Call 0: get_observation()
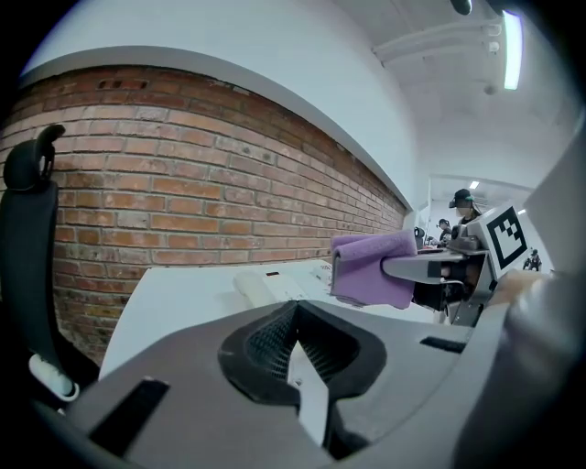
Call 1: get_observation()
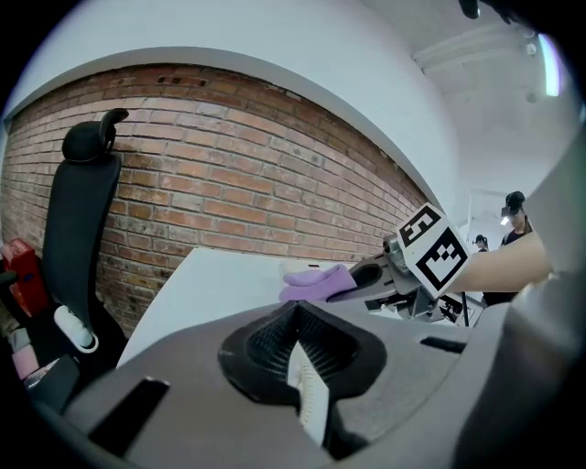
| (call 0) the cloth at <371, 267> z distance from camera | 0.176 metres |
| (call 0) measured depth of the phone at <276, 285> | 0.326 metres |
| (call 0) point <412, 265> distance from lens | 0.134 metres |
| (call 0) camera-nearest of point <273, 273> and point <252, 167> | point <273, 273> |
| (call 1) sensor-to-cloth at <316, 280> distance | 0.209 metres |
